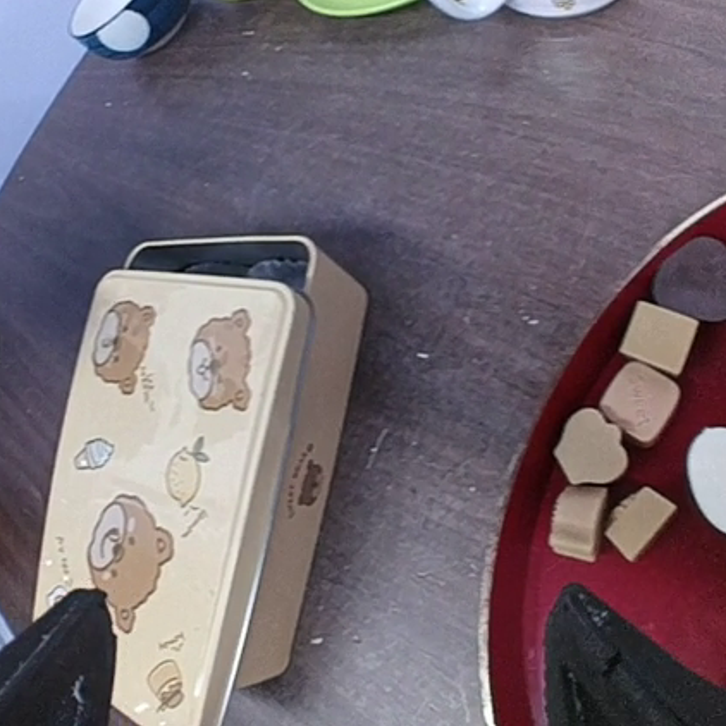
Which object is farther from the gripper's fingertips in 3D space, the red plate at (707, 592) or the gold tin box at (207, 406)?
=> The red plate
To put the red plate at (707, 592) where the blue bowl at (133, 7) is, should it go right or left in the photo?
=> Left
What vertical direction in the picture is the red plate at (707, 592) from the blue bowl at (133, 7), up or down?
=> Down
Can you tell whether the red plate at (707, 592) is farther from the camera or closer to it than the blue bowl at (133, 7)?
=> Closer
